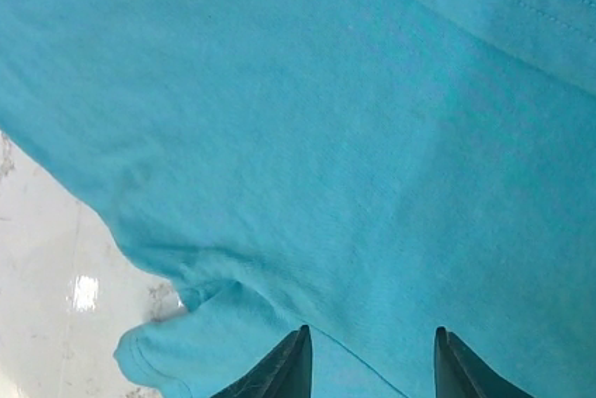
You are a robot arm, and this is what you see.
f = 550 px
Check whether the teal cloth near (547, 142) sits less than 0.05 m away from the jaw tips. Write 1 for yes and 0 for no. 0
